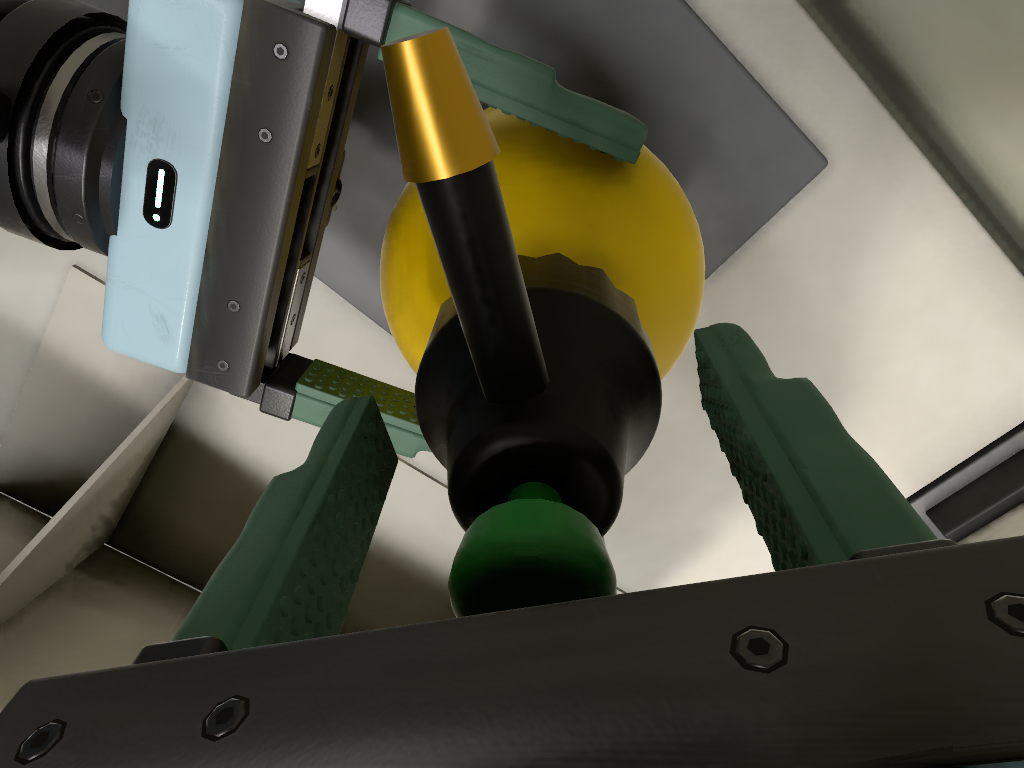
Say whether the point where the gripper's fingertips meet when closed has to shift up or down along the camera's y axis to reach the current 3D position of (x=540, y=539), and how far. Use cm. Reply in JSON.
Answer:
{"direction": "down", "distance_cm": 1.9}

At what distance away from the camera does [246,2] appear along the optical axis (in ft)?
0.503

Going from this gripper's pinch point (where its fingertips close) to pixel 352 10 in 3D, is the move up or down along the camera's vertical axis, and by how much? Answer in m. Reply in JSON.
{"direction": "up", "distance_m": 0.097}

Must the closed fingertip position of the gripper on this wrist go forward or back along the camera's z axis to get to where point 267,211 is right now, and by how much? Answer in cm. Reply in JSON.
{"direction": "forward", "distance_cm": 2.3}

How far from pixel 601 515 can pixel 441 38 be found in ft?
0.270

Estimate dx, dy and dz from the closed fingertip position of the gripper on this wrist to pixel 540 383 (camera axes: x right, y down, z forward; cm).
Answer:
(-0.1, -0.4, -3.4)

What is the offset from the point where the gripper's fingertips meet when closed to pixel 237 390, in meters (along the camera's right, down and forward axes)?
(-0.092, -0.001, 0.049)

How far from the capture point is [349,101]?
19.7 centimetres

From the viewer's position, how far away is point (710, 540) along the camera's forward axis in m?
0.433

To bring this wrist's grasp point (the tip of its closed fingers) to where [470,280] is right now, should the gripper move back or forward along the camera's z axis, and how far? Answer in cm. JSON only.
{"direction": "back", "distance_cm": 4.8}

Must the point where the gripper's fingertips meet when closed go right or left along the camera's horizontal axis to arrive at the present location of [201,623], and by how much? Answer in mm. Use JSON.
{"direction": "left", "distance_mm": 51}

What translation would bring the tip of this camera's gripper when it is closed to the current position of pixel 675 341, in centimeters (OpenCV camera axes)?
(4.8, -1.7, 5.9)

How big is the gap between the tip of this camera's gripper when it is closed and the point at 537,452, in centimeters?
4.0

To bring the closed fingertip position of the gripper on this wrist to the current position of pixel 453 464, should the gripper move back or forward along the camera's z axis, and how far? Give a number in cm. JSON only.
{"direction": "back", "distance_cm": 3.4}

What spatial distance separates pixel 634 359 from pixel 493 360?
0.039 meters

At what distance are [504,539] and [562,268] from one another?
0.077 m

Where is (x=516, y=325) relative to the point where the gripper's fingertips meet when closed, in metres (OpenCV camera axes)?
(-0.005, -0.014, -0.042)

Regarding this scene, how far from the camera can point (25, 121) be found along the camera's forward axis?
0.161 meters

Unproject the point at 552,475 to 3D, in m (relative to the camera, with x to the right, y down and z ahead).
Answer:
(0.007, 0.016, 0.115)

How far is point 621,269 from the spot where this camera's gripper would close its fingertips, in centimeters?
5.4
